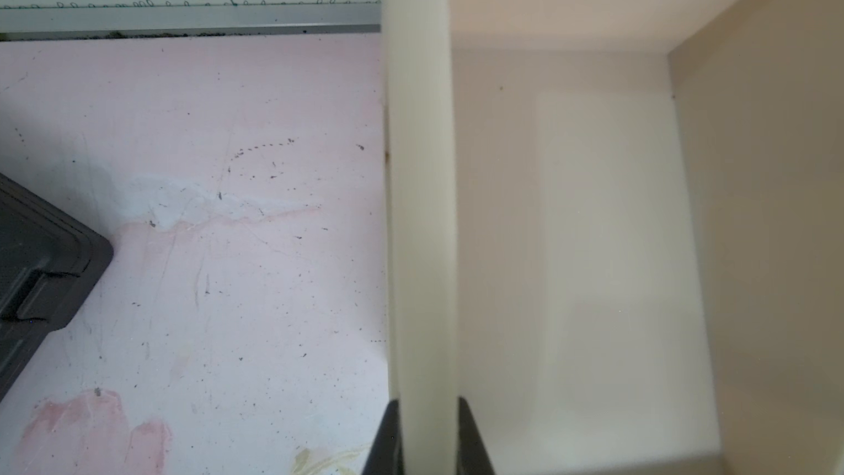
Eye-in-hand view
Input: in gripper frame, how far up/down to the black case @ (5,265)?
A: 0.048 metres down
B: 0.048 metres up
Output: A
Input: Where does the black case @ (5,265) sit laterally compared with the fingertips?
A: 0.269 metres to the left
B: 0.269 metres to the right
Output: A
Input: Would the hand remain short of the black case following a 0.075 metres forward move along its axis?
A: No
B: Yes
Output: B
